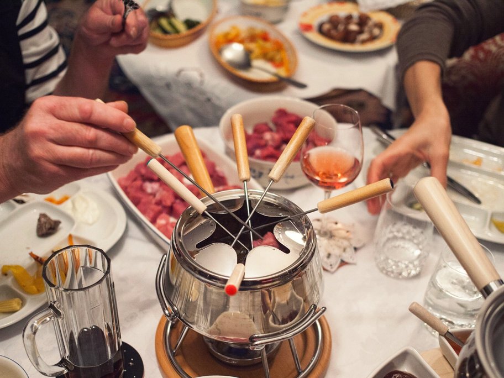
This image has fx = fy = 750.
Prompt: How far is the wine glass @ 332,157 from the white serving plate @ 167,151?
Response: approx. 31.0 cm

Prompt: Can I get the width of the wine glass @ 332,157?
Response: approx. 8.2 cm

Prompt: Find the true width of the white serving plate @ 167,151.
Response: approx. 18.3 cm

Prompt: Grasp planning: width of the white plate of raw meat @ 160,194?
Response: approx. 17.8 cm

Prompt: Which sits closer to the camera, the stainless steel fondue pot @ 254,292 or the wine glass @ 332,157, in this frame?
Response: the stainless steel fondue pot

